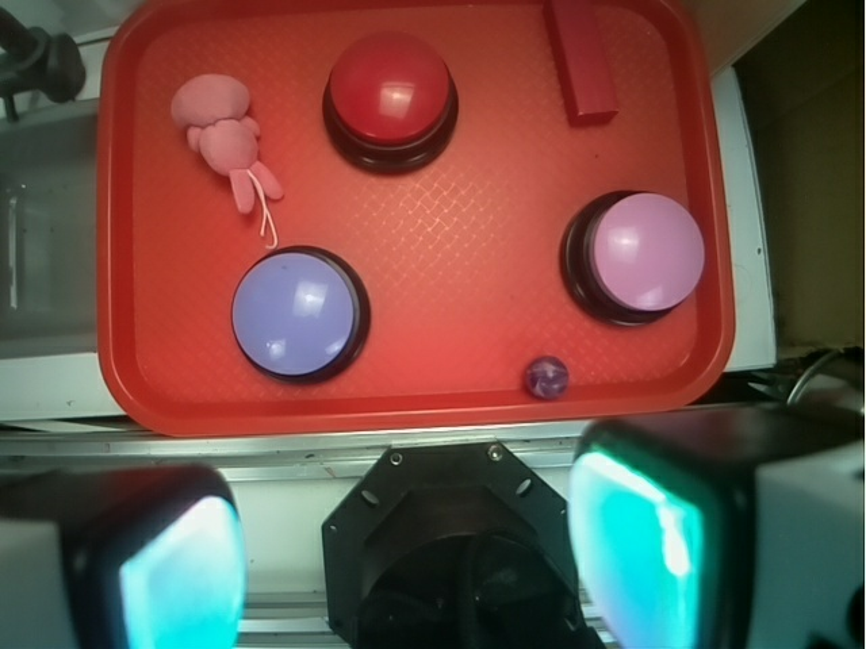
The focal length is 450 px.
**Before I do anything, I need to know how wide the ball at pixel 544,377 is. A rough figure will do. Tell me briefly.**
About 3 centimeters across.

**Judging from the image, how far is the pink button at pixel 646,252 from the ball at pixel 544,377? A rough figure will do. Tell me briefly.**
That's roughly 10 centimeters.

